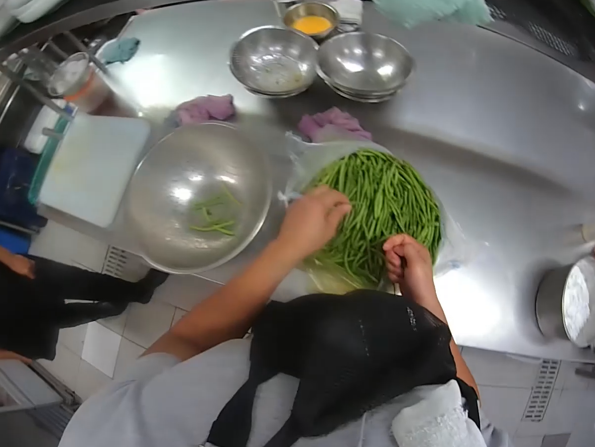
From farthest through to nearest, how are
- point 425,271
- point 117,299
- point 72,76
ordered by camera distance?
point 117,299 > point 72,76 > point 425,271

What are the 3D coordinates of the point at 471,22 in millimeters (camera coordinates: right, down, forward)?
(191, -205, 229)

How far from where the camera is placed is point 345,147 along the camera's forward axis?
1.952ft

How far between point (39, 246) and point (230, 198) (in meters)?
2.36

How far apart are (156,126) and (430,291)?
818 millimetres

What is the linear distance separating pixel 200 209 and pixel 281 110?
1.881 ft

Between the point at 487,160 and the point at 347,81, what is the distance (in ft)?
1.46

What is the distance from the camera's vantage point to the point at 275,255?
460 mm

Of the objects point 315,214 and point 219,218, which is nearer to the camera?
point 315,214

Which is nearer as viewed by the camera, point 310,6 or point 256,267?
point 256,267

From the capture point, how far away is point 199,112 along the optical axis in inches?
30.92

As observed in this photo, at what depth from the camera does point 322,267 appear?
573 millimetres

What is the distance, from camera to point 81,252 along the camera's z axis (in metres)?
1.76

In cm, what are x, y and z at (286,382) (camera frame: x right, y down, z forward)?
(-0.6, 13.2, 23.1)

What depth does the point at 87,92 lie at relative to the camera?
0.86 m

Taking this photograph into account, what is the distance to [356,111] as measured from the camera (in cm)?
86.9

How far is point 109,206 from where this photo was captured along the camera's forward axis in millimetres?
779

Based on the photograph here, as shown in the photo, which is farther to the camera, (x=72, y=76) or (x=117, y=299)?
(x=117, y=299)

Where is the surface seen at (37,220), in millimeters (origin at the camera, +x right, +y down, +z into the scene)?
(-2113, -30, 1833)

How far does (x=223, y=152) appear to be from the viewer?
28.43 inches

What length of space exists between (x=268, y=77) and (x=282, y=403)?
78.8 centimetres

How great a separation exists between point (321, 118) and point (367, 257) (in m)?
0.37

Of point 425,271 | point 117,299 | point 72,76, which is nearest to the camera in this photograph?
point 425,271
